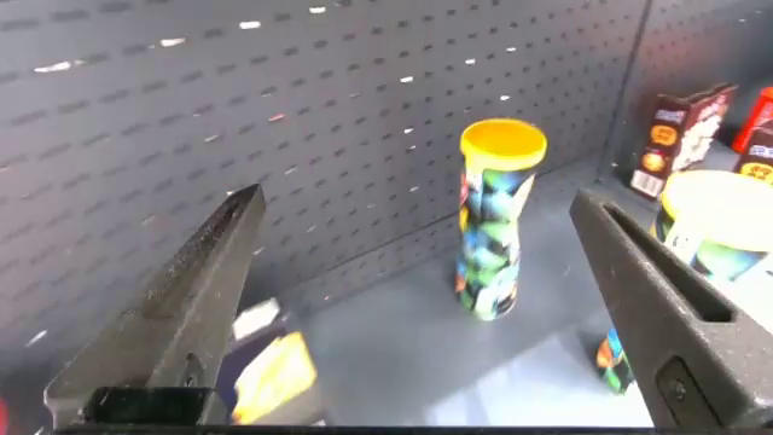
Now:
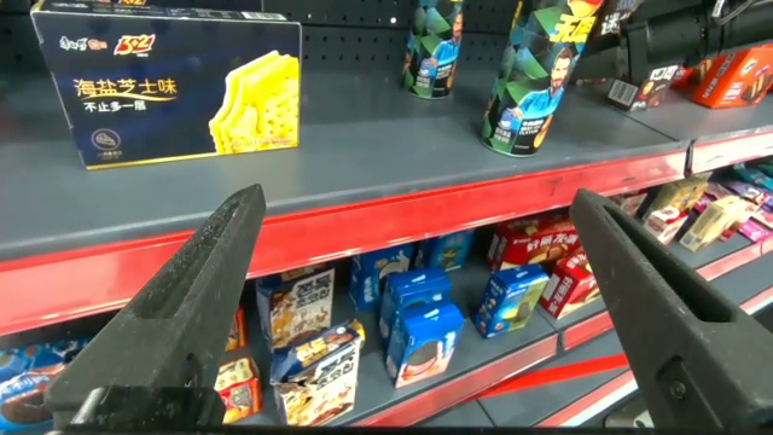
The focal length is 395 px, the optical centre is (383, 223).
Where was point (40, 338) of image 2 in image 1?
out of view
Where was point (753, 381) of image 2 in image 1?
on the gripper
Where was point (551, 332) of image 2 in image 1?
out of view
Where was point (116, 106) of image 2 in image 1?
out of view
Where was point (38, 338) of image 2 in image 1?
out of view
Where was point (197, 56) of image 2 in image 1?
out of view
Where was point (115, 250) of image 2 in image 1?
out of view
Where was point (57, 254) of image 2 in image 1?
out of view
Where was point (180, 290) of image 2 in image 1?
on the gripper
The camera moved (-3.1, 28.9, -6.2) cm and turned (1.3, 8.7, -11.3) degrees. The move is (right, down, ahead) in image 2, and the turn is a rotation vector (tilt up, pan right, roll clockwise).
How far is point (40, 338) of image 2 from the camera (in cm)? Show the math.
Same point in image 1: out of view, so can't triangulate
Depth ≈ 46.2 cm
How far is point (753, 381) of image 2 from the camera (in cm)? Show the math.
Same point in image 1: it moves with the camera, so can't triangulate
Depth ≈ 6.6 cm
